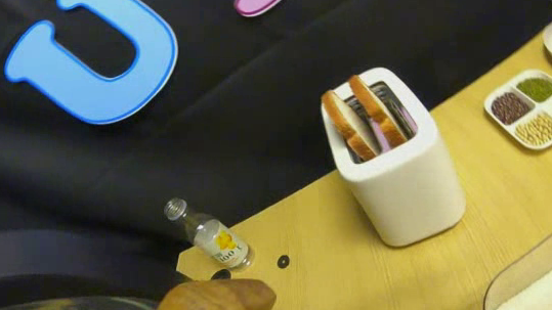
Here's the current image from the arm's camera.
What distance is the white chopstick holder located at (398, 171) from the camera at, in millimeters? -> About 332 millimeters
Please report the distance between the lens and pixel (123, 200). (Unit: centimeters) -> About 66.0 centimeters
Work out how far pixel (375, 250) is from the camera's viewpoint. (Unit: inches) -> About 17.7 inches
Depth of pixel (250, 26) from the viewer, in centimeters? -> About 54.5 centimeters
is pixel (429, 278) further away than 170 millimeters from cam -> Yes
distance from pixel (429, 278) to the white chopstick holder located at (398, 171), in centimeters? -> About 17.1 centimeters
